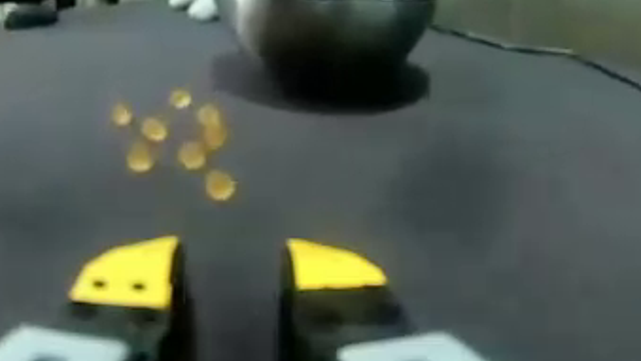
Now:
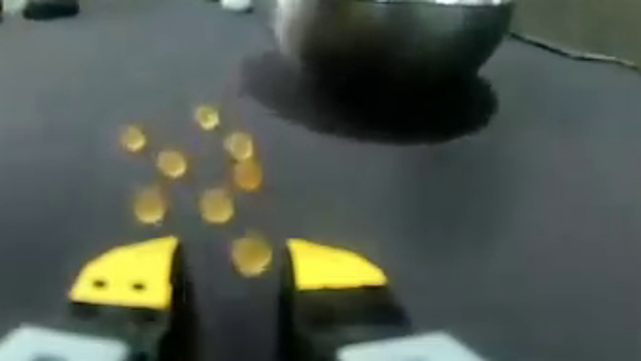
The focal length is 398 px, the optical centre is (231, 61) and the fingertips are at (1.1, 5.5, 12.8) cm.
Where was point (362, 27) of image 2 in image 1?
[309, 22]
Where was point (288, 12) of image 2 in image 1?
[246, 10]
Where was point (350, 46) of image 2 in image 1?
[301, 39]
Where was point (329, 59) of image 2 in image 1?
[284, 53]
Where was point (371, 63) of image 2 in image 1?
[319, 55]
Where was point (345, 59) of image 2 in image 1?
[297, 52]
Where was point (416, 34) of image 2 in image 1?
[354, 26]
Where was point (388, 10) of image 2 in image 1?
[330, 6]
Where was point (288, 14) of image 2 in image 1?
[246, 12]
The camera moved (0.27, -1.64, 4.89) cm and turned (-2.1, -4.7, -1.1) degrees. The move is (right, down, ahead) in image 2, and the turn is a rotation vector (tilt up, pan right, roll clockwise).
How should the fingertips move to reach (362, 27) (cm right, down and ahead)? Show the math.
In image 1: (309, 22)
Lens distortion: small
With the camera's turn undone = (309, 22) rotated by (2.1, 4.7, 1.1) degrees = (345, 8)
Disparity in y = 8 - 27 = -19 px
Pixels from centre = 8 - 61 = -53 px
Depth = (focal length × move down - pixels from centre × move ahead) / disparity = (398 × (-1.64) - (-53) × 4.89) / (-19) = (-652.72 - (-259.17)) / (-19) = -393.55 / (-19) = 20.7 cm
Right of the camera ≈ 7.1 cm
Down from the camera ≈ -1.8 cm
Offset = (right, down, depth) - fingertips = (7.1, -1.8, 20.7) - (1.1, 5.5, 12.8) = (6.0, -7.3, 7.9) cm
Between the fingers? no
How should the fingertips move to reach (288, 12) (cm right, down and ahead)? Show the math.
In image 1: (246, 10)
Lens distortion: too large to triangulate
Depth ≈ 22.9 cm
Right of the camera = (x - centre x) × depth / focal length = (288 - 231) × 22.9 / 398 = 3.3 cm
Down from the camera = (y - centre y) × depth / focal length = (12 - 61) × 22.9 / 398 = -2.8 cm
Offset = (right, down, depth) - fingertips = (3.3, -2.8, 22.9) - (1.1, 5.5, 12.8) = (2.2, -8.3, 10.1) cm
Between the fingers? no
